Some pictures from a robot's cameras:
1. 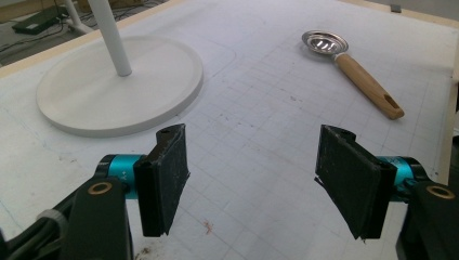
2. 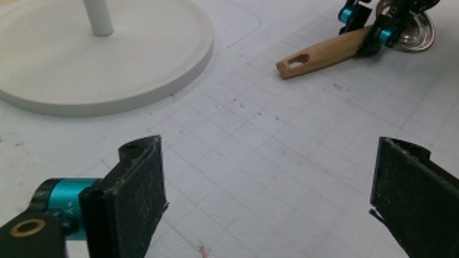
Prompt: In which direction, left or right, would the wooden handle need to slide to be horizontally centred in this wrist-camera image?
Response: Left.

